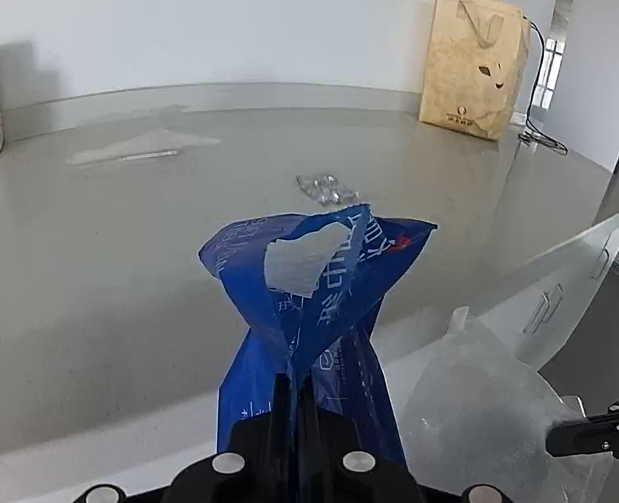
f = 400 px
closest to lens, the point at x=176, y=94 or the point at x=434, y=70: point at x=176, y=94
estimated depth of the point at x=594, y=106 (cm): 219.2
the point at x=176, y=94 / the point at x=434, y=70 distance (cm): 58.1
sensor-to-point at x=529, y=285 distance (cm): 43.6
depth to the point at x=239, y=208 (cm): 37.8
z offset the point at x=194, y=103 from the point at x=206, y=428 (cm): 48.1
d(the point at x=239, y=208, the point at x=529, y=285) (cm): 34.6
